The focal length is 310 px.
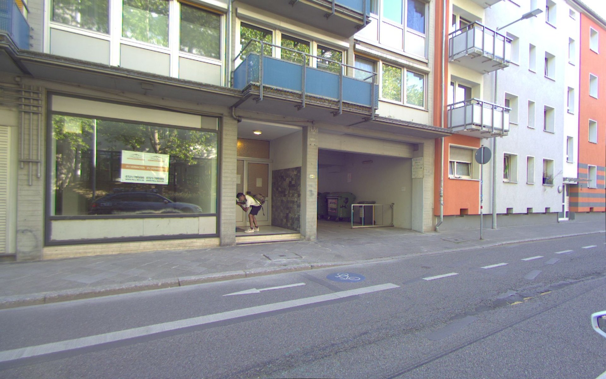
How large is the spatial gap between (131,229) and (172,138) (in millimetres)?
3388

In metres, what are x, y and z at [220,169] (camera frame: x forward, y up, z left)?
(8.11, 0.56, 2.22)

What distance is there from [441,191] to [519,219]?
260 inches

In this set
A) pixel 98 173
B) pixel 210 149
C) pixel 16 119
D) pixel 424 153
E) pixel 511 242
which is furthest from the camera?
pixel 98 173

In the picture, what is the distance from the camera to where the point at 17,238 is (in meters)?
6.14

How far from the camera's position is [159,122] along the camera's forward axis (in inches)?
294

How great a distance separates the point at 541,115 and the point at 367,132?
13.0m

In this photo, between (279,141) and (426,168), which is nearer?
(279,141)

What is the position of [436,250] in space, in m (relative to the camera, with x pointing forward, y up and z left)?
(8.95, -1.62, -3.76)

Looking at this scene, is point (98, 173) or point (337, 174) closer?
point (337, 174)

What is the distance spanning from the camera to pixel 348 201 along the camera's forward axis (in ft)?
50.7

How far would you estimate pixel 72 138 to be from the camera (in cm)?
1075

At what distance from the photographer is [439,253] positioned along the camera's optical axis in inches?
328

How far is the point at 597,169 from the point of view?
20459 millimetres

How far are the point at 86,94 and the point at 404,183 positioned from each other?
36.3ft

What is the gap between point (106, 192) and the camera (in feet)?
61.3

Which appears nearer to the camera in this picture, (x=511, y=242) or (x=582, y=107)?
(x=511, y=242)

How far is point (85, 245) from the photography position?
675 cm

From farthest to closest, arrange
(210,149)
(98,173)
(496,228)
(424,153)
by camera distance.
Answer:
1. (98,173)
2. (496,228)
3. (424,153)
4. (210,149)

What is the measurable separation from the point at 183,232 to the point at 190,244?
1.07ft

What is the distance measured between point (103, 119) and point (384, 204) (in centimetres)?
1095

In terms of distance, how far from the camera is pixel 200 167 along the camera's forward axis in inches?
382

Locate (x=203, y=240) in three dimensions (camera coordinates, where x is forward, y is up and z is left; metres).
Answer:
(8.00, -1.21, 2.63)
